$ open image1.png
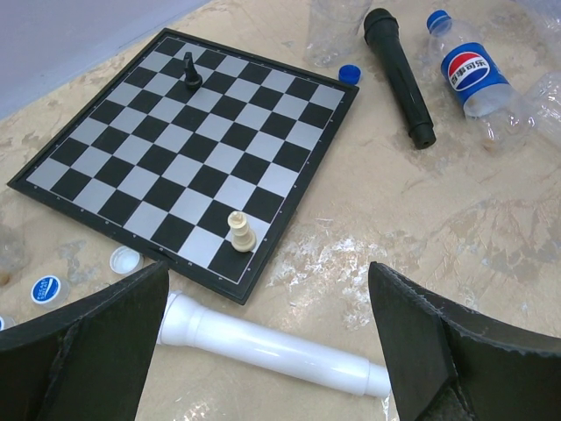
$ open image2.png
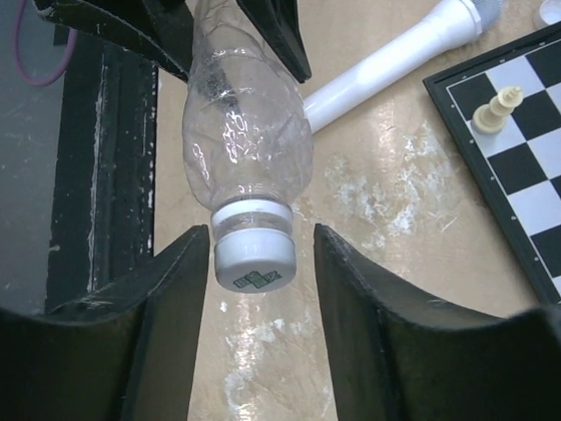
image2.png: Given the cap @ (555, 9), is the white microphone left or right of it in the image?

left

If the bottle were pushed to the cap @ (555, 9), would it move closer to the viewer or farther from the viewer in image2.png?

farther

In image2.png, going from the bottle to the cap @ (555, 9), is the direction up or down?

up

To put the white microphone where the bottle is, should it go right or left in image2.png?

left

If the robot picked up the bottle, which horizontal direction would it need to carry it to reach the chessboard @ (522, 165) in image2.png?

right

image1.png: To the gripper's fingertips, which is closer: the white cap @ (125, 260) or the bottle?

the white cap

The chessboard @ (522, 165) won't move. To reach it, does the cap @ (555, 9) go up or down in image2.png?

down

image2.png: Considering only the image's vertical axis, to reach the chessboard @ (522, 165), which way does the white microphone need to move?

down

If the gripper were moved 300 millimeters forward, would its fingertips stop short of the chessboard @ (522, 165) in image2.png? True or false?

false

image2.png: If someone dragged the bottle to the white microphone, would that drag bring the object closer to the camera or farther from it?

farther

